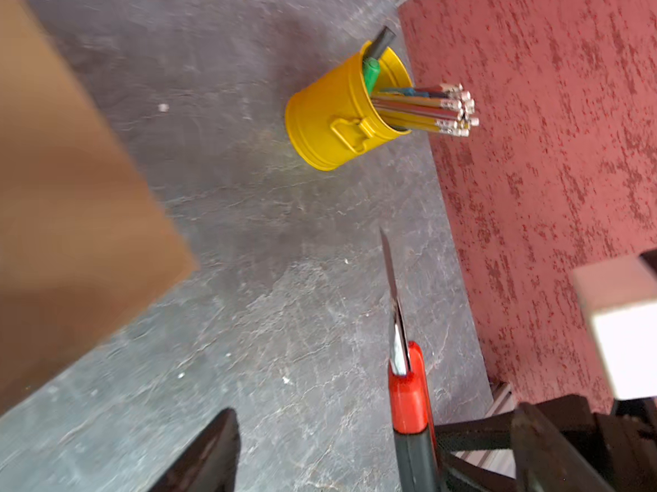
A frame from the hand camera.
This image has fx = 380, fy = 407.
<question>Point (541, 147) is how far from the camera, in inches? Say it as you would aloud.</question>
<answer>twenty-two inches</answer>
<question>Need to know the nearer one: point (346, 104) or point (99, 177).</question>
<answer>point (99, 177)</answer>
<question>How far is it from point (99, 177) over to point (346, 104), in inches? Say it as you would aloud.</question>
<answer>ten inches</answer>
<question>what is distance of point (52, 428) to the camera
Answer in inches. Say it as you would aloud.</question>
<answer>ten inches</answer>
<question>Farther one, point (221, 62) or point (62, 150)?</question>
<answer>point (221, 62)</answer>
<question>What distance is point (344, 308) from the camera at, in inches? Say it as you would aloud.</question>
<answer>seventeen inches</answer>
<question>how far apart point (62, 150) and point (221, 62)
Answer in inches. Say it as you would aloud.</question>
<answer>eleven inches</answer>
